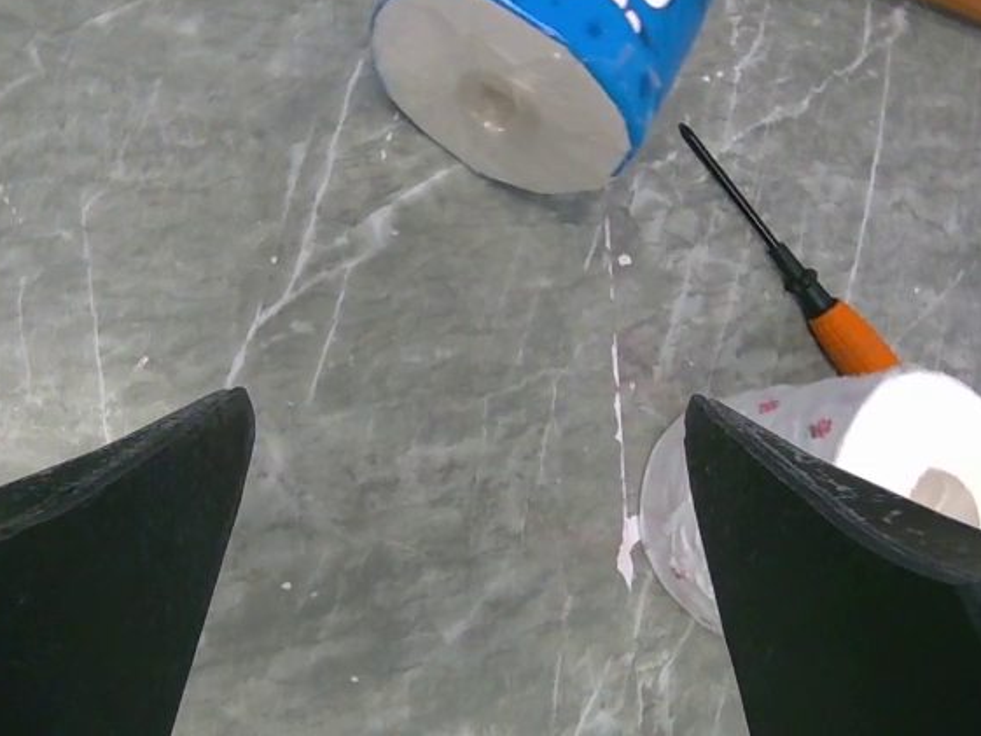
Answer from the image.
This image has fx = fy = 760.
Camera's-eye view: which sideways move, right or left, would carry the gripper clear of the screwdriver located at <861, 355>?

left

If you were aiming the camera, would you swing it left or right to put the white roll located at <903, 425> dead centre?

right

